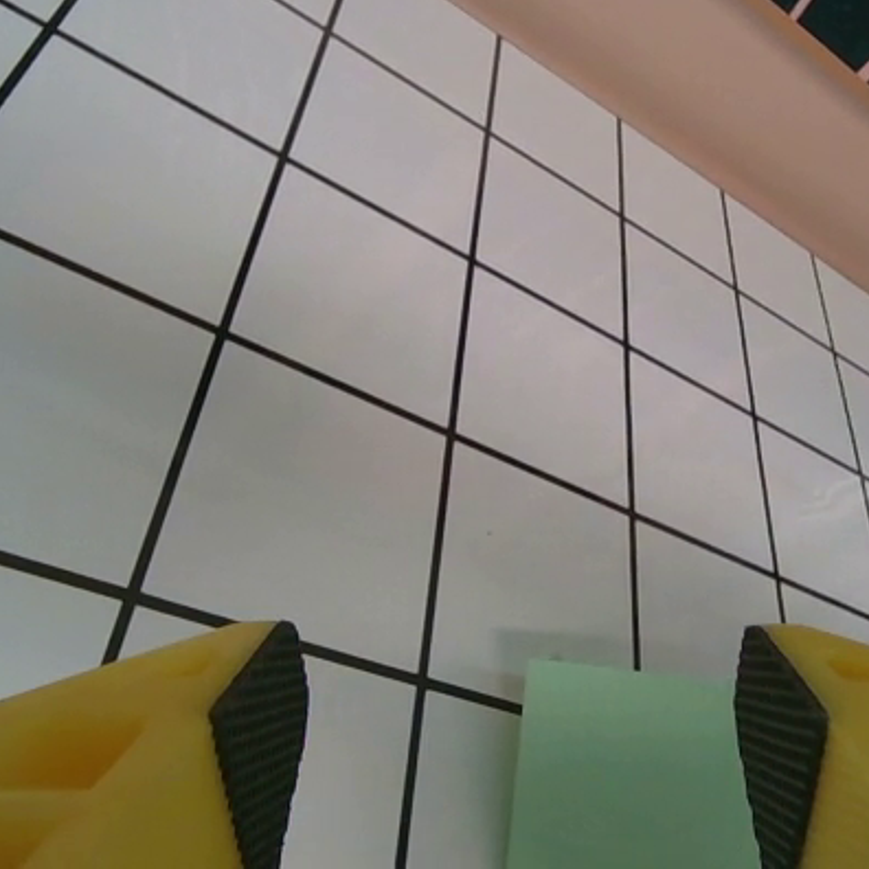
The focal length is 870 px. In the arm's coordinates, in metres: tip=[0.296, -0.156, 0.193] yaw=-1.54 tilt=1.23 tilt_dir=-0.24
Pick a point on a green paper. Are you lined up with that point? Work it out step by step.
Green paper: pixel (628, 753)
Going straight down, the gripper lands at: (51, 864)
Offset right in the picture ≈ 0.181 m
Offset up in the picture ≈ 0.049 m
Picture right, in the arm's axes = (cos(yaw), sin(yaw)) = (cos(-1.54), sin(-1.54)) = (0.031, -1.000)
Picture up, in the arm's axes = (-sin(yaw), cos(yaw)) = (1.000, 0.031)
Move = offset right · picture right + offset up · picture up = 0.181 · (0.031, -1.000) + 0.049 · (1.000, 0.031) = (0.055, -0.179) m
New position = tip + move = (0.296, -0.156) + (0.055, -0.179) = (0.351, -0.335) m
Distance to move = √(0.055² + (-0.179)²) = 0.187 m
Lined up (within 0.02 m)? 0.187 ≥ 0.02, so no
